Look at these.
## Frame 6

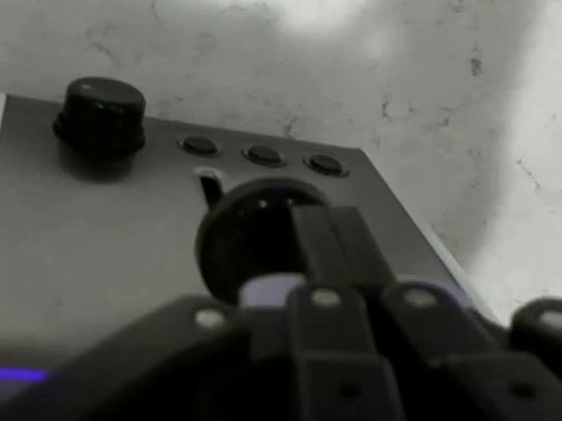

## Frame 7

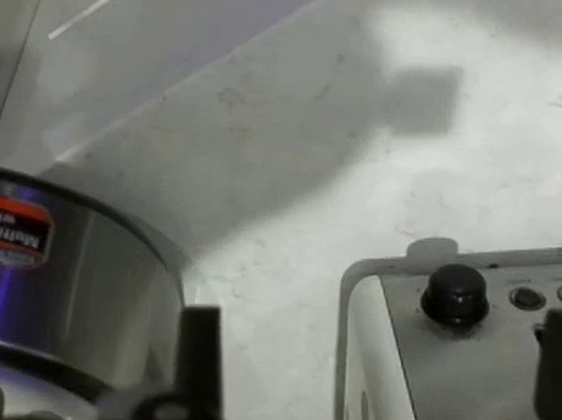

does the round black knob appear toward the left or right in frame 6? left
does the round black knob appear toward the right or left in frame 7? right
